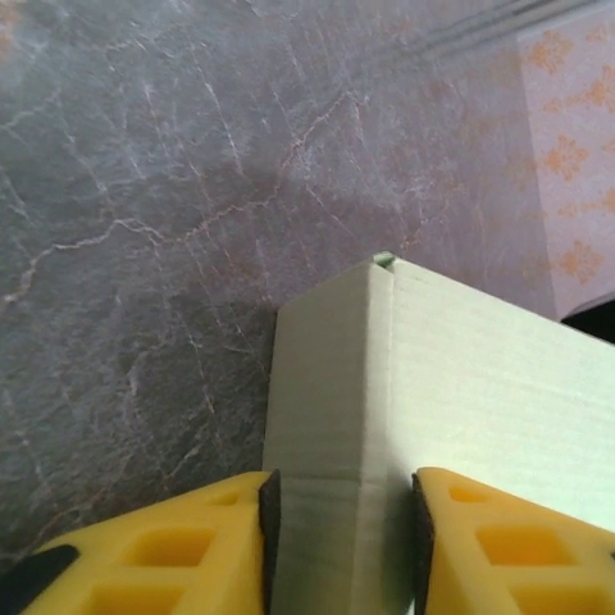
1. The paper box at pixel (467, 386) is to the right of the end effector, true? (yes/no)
Yes
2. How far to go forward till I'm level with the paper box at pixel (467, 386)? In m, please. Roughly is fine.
Around 0.02 m
